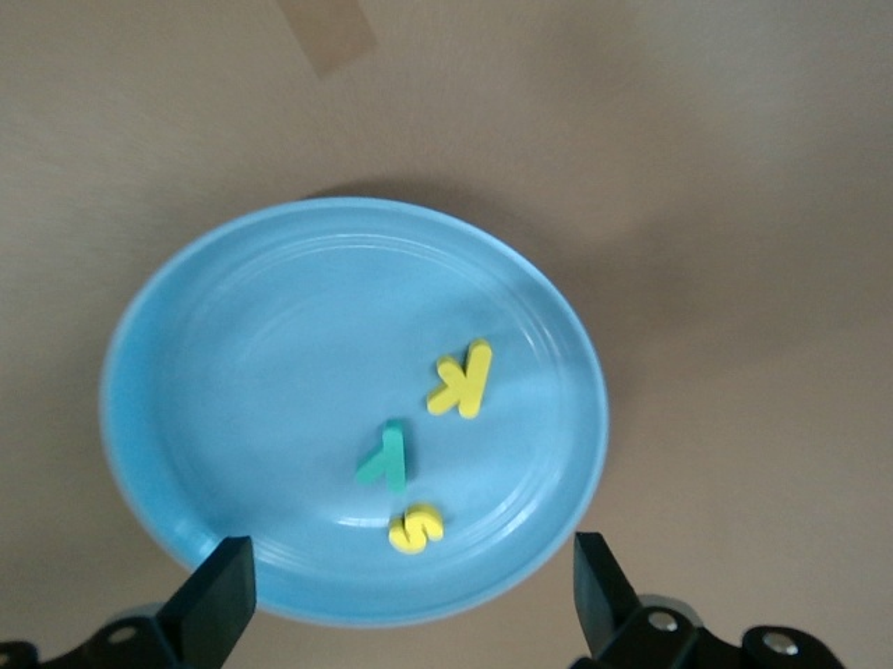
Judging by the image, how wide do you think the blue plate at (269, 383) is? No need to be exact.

About 0.19 m

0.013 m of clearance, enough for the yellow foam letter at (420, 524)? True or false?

False

